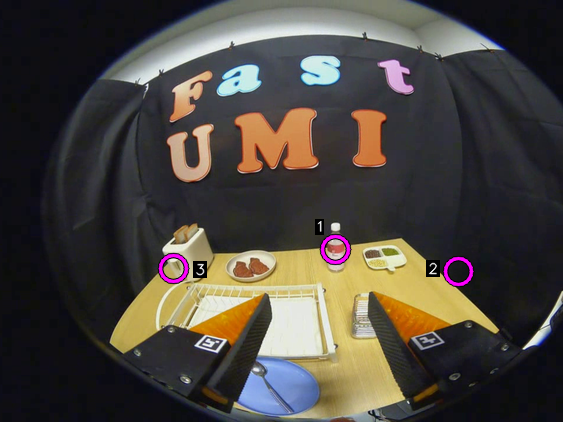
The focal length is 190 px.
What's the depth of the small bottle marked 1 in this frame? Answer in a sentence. The small bottle marked 1 sits about 22.0 inches away.
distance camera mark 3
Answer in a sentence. Its depth is about 22.7 inches.
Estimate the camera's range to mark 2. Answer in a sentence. That's 23.9 inches.
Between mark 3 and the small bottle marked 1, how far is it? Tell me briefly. Just about 22.2 inches.
